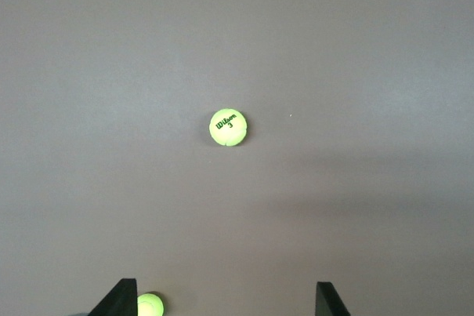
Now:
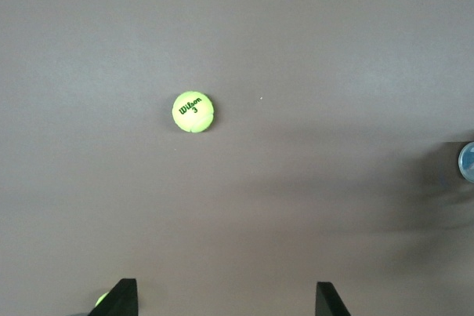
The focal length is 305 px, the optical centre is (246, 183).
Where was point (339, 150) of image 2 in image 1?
[365, 164]
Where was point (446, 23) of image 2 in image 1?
[469, 45]
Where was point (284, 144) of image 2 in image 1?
[312, 158]
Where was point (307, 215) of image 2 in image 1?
[334, 227]
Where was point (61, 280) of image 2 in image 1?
[101, 281]
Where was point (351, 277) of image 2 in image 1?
[378, 290]
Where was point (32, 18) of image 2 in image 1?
[93, 48]
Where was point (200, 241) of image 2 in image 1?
[230, 249]
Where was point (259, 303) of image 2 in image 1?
[286, 313]
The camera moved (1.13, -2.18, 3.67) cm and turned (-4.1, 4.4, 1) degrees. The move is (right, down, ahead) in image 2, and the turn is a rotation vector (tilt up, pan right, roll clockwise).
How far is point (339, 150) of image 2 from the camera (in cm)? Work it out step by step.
Same point in image 1: (365, 164)
Lens distortion: small
Corrected for the turn = (365, 164) rotated by (4.1, -4.4, -1) degrees = (339, 141)
Shift in y = 141 - 150 = -9 px, too small to triangulate
Depth: about 58.4 cm
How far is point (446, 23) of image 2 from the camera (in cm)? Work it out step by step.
Same point in image 1: (469, 45)
Lens distortion: small
Corrected for the turn = (469, 45) rotated by (4.1, -4.4, -1) degrees = (439, 22)
Shift in x = 439 - 446 = -7 px, too small to triangulate
Depth: about 53.7 cm
